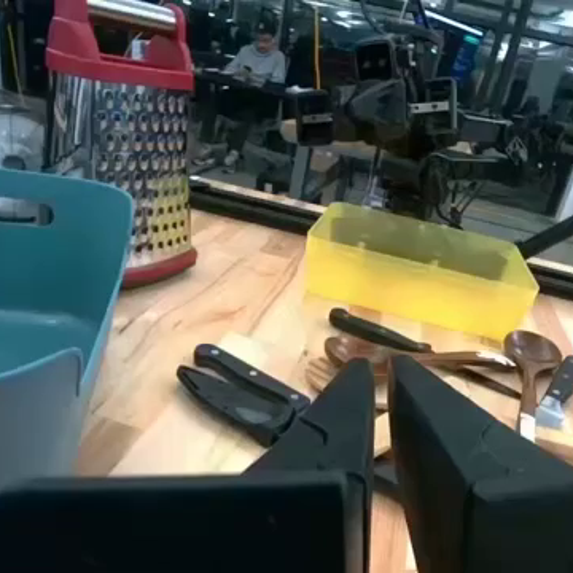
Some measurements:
If this photo were flipped left-to-right, on which side would the yellow bin seen at (433, 272) appear, right or left?
Answer: left
Which half, top or bottom, does the yellow bin seen at (433, 272) occupy after the frame is given a three-quarter turn anticlockwise?
Answer: bottom
